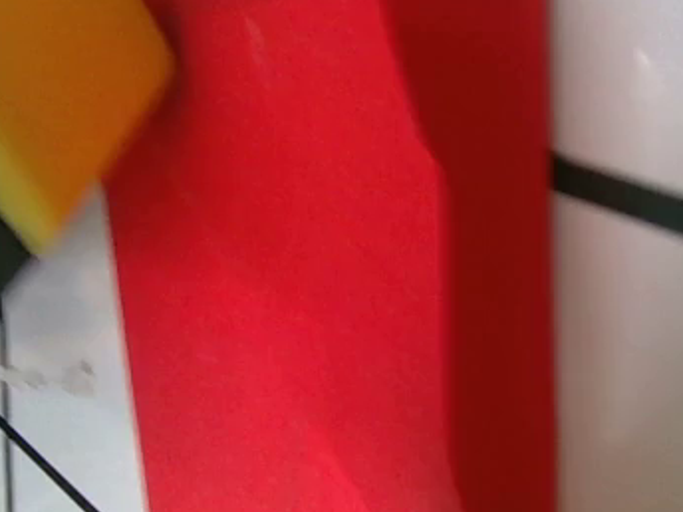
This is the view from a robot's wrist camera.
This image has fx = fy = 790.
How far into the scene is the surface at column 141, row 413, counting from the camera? Along the camera's viewing axis, the surface at column 141, row 413 is 15.0 centimeters out.
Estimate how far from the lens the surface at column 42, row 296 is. The depth at the surface at column 42, row 296 is 17.3 centimeters.
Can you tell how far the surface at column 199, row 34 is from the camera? From the lens, the surface at column 199, row 34 is about 12.1 centimeters away.
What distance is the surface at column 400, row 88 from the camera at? The range from the camera to the surface at column 400, row 88 is 9.5 centimeters.
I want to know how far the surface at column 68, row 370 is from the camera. The distance from the camera to the surface at column 68, row 370 is 17.0 centimeters.
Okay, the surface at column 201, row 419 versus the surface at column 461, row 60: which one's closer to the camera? Comparing how far the surface at column 201, row 419 and the surface at column 461, row 60 are from the camera, the nearer is the surface at column 461, row 60.
